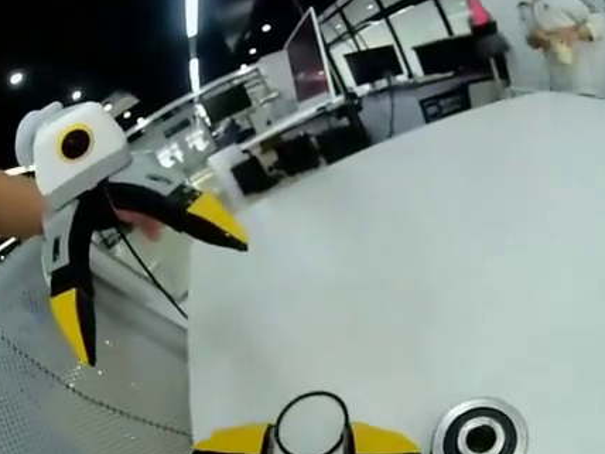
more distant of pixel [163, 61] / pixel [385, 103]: Pixel [163, 61]
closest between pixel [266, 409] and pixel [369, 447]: Pixel [369, 447]
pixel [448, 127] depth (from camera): 55 centimetres
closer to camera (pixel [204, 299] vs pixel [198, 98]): Pixel [204, 299]
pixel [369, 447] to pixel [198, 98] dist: 471 centimetres
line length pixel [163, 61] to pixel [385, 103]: 297 centimetres
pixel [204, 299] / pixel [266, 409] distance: 18 centimetres
